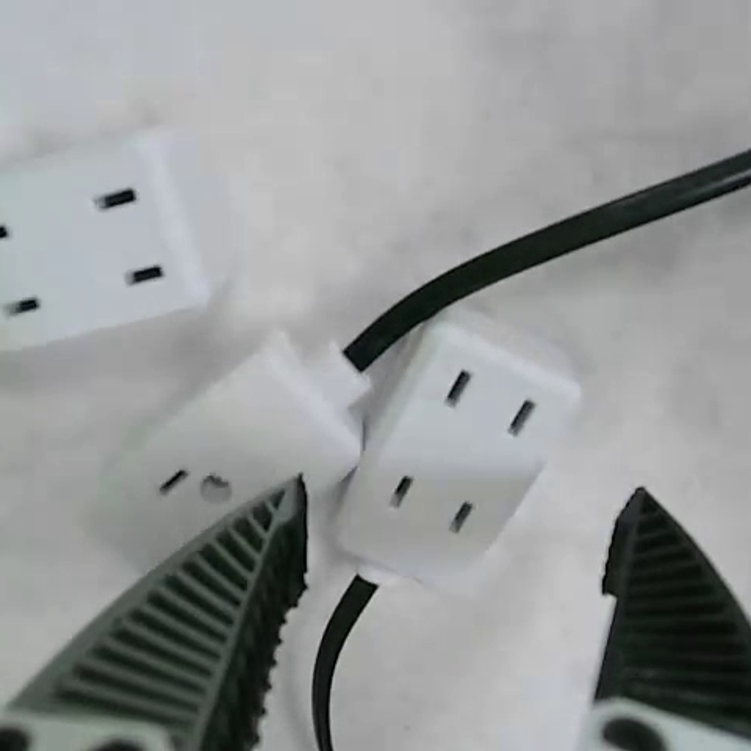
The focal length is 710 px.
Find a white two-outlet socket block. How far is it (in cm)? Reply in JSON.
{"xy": [456, 446], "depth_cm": 12.4}
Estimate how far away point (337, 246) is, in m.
0.119
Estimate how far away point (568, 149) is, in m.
0.112
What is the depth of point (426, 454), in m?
0.125
